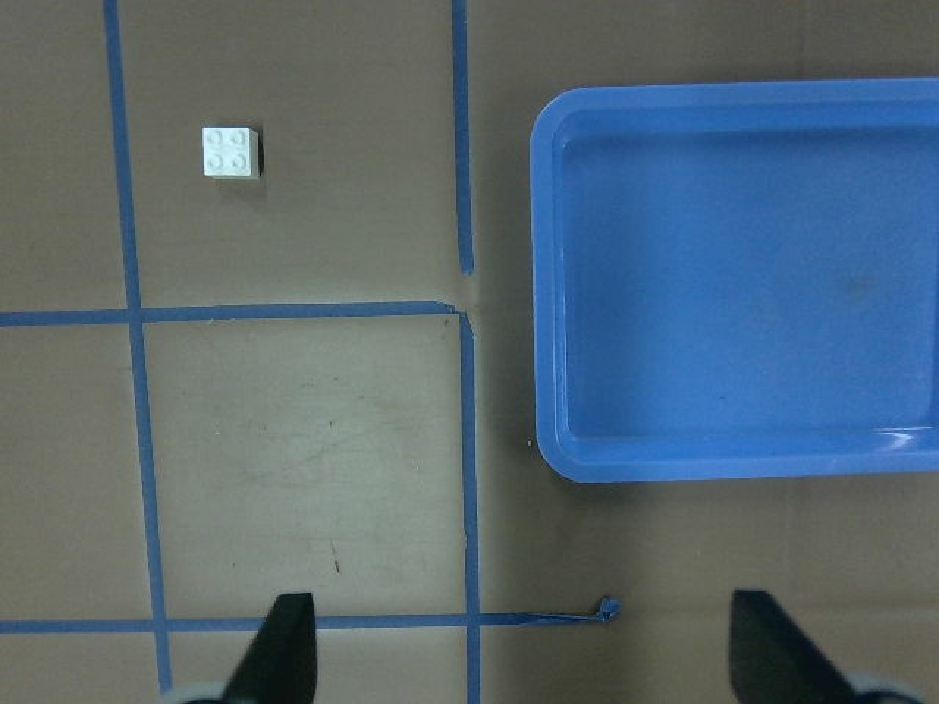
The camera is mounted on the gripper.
You're trying to reach the tray @ column 741, row 280. Move left or right? Return JSON.
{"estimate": "right"}

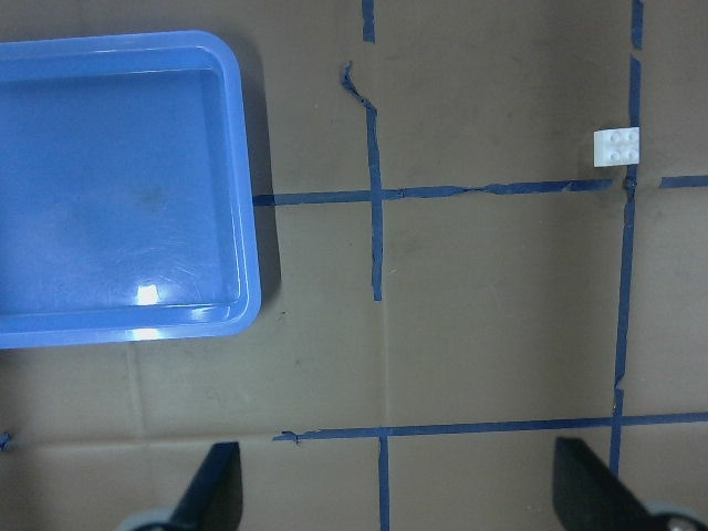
You're trying to reach the tray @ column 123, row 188. Move left or right? Return JSON.
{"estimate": "left"}

